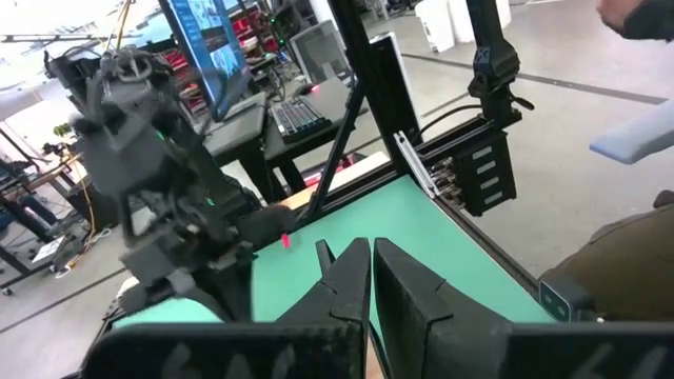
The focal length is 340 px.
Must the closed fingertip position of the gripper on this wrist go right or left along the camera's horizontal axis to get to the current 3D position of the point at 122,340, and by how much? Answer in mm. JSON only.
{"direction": "left", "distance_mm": 33}

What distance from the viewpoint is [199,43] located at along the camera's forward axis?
90.2 centimetres

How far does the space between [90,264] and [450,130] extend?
4.010 m

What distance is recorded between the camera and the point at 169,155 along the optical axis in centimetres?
27.8

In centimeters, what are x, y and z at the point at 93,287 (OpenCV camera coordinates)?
(-221.8, 85.8, 303.2)

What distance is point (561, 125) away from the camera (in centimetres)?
222.8

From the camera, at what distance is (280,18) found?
4.095m

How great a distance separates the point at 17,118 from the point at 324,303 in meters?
6.102

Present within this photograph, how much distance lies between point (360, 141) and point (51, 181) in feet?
13.158

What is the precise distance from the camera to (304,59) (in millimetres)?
3599

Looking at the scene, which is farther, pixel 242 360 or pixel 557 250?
pixel 557 250

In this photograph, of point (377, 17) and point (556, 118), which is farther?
point (377, 17)

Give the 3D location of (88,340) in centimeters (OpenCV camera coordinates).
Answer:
(-177.5, 104.7, 238.5)

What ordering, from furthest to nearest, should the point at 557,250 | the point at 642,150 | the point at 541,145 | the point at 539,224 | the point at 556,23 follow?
the point at 556,23 > the point at 541,145 > the point at 539,224 > the point at 557,250 > the point at 642,150

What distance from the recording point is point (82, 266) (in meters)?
3.512

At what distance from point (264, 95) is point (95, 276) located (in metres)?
2.914

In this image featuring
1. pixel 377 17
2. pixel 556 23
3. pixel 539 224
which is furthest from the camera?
pixel 377 17

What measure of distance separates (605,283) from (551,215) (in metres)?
1.185

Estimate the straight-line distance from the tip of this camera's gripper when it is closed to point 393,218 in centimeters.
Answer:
54.2

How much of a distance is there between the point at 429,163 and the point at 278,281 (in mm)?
408

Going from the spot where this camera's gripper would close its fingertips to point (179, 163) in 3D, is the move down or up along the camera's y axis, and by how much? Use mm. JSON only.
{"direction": "up", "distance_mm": 44}

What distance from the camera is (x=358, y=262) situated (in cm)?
8.5

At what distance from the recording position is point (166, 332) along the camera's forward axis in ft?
0.116

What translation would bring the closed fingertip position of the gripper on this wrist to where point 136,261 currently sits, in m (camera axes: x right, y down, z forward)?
(-0.178, 0.038, 0.169)

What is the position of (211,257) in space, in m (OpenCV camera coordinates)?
(-0.125, 0.063, 0.330)

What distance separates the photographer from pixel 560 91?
2581 mm
